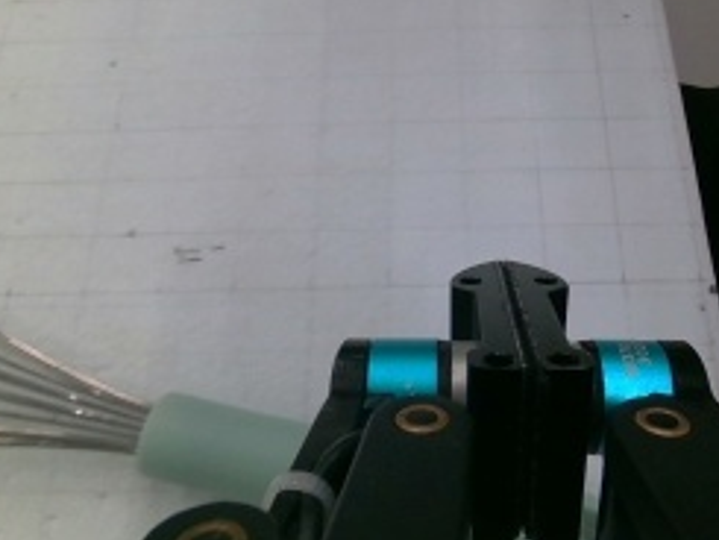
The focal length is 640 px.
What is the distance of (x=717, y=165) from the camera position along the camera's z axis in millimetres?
309

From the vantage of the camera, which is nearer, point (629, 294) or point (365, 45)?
point (629, 294)

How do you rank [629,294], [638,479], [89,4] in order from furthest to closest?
[89,4] > [629,294] > [638,479]

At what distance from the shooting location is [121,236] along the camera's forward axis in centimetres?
21.5

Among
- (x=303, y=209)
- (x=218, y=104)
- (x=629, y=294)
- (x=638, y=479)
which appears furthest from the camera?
(x=218, y=104)

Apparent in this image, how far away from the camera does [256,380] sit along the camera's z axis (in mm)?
191

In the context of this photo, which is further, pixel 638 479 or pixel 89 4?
pixel 89 4

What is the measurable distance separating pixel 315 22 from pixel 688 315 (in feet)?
0.54

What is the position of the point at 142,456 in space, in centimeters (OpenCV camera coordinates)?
(-5.2, 4.6, 16.2)

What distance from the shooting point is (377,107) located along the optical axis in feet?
0.73

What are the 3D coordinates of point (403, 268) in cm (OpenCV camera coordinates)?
(1.4, 0.0, 19.7)

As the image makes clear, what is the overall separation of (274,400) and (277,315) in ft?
0.09

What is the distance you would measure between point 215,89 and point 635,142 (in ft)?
0.48

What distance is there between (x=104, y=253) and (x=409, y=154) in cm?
10.2

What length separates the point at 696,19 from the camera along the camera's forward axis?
923 mm

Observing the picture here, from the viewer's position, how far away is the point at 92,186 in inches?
8.80

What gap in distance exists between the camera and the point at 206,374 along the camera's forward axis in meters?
0.19

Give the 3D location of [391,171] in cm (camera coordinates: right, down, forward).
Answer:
(1.1, -3.2, 21.1)

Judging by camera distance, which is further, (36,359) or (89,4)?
(89,4)

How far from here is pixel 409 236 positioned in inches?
7.93

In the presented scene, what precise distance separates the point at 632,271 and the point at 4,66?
231 millimetres

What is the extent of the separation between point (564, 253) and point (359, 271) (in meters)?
0.06

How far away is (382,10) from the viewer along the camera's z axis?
0.777 ft
